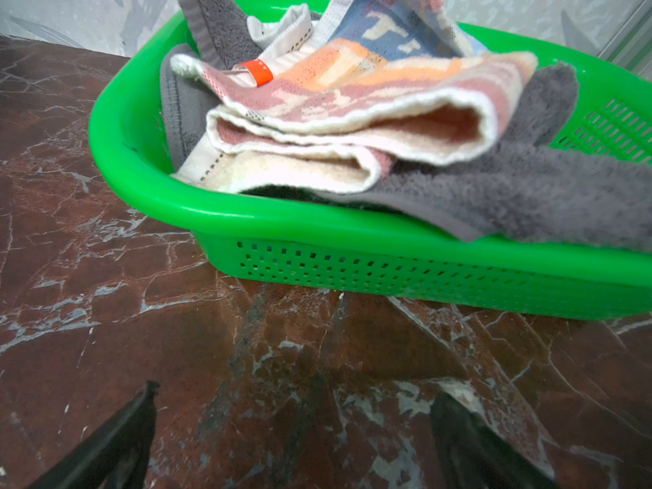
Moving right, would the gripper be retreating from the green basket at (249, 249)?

yes

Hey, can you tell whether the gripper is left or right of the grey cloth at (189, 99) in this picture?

right

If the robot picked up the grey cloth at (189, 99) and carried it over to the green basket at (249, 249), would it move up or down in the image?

down

